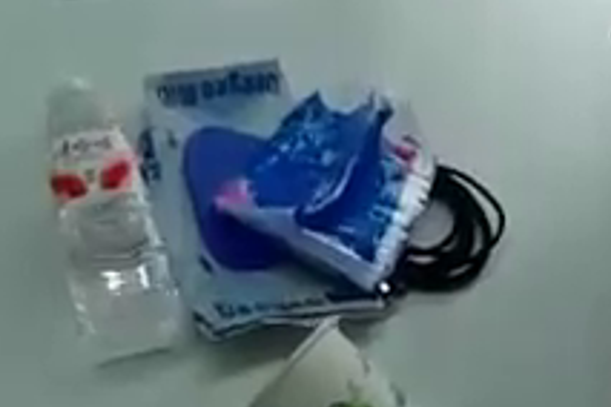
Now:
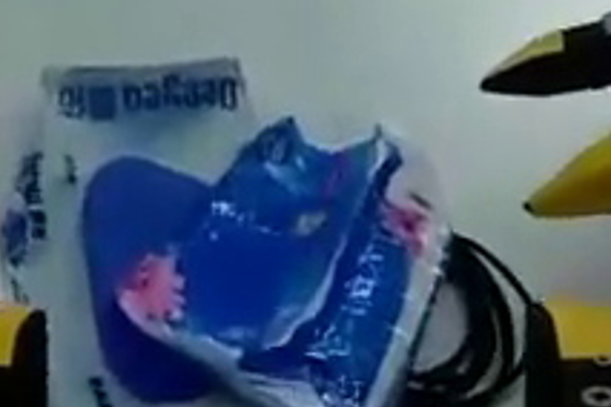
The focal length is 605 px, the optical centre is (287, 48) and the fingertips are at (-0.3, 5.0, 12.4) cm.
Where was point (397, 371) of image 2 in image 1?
[397, 242]
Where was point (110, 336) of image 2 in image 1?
[208, 232]
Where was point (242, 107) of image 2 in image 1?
[282, 91]
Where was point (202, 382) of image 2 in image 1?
[271, 255]
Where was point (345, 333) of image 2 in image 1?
[362, 220]
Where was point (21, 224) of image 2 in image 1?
[143, 171]
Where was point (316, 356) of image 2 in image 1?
[343, 231]
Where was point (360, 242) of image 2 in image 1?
[366, 162]
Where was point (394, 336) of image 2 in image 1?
[393, 220]
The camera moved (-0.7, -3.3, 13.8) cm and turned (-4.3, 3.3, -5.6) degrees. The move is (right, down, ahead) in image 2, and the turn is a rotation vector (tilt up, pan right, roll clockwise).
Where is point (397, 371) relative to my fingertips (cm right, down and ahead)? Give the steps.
Match in image 1: (397, 242)
Lens distortion: too large to triangulate
Depth by eye ≈ 20.2 cm
Right of the camera ≈ 4.1 cm
Down from the camera ≈ 12.2 cm
Offset = (right, down, depth) − fingertips = (4.1, 12.2, 20.2) − (-0.3, 5.0, 12.4) = (4.4, 7.2, 7.8) cm
Would the fingertips close on that exact spot? no
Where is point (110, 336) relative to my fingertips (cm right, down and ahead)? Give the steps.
Match in image 1: (208, 232)
Lens distortion: too large to triangulate
Depth by eye ≈ 19.9 cm
Right of the camera ≈ -6.5 cm
Down from the camera ≈ 10.7 cm
Offset = (right, down, depth) − fingertips = (-6.5, 10.7, 19.9) − (-0.3, 5.0, 12.4) = (-6.2, 5.7, 7.5) cm
Would the fingertips close on that exact spot? no
